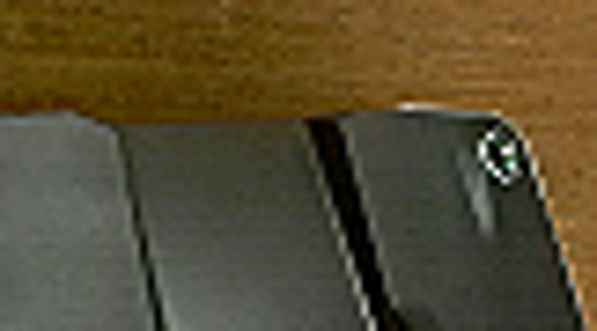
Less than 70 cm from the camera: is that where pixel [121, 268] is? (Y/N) Y
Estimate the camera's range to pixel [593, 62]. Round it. about 109 cm
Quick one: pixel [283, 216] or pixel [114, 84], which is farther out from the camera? pixel [114, 84]
